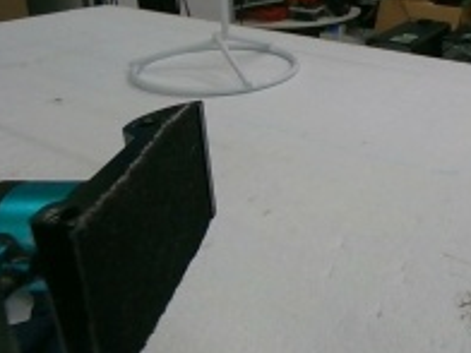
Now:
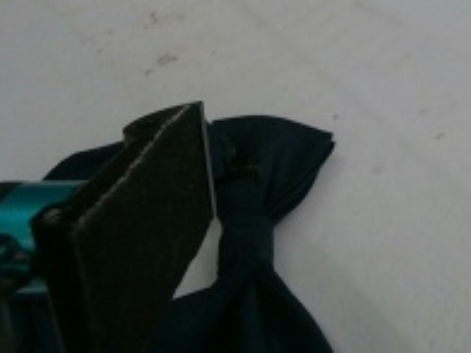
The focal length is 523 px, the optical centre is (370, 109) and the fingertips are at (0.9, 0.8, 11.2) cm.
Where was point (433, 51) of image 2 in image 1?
[261, 160]
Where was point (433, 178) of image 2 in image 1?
[261, 241]
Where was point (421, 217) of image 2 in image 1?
[250, 270]
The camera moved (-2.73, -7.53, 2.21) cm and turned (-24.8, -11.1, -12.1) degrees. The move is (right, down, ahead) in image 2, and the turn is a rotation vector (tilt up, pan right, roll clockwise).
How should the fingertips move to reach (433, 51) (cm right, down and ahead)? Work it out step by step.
Same point in image 1: (261, 160)
Lens distortion: small
With the camera's turn undone = (261, 160) rotated by (24.8, 11.1, 12.1) degrees = (378, -86)
Disparity in y = -86 − 51 = -137 px
Pixels from centre = -86 − 109 = -195 px
Depth = (focal length × move down − pixels from centre × move ahead) / disparity = (523 × (-7.53) − (-195) × 2.21) / (-137) = (-3938.19 − (-430.95)) / (-137) = -3507.24 / (-137) = 25.6 cm
Right of the camera = (x − centre x) × depth / focal length = (433 − 370) × 25.6 / 523 = 3.1 cm
Down from the camera = (y − centre y) × depth / focal length = (51 − 109) × 25.6 / 523 = -2.8 cm
From the fingertips = (right, down, depth) − fingertips = (3.1, -2.8, 25.6) − (0.9, 0.8, 11.2) = (2.2, -3.6, 14.4) cm
Between the fingers? no
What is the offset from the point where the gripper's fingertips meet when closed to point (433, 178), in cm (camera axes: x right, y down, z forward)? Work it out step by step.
Same point in image 1: (261, 241)
Lens distortion: small
With the camera's turn undone = (261, 241) rotated by (24.8, 11.1, 12.1) degrees = (365, -3)
Disparity in y = -3 − 178 = -181 px
Pixels from centre = -3 − 109 = -112 px
Depth = (focal length × move down − pixels from centre × move ahead) / disparity = (523 × (-7.53) − (-112) × 2.21) / (-181) = (-3938.19 − (-247.52)) / (-181) = -3690.67 / (-181) = 20.4 cm
Right of the camera = (x − centre x) × depth / focal length = (433 − 370) × 20.4 / 523 = 2.5 cm
Down from the camera = (y − centre y) × depth / focal length = (178 − 109) × 20.4 / 523 = 2.7 cm
From the fingertips = (right, down, depth) − fingertips = (2.5, 2.7, 20.4) − (0.9, 0.8, 11.2) = (1.6, 1.9, 9.2) cm
Between the fingers? no
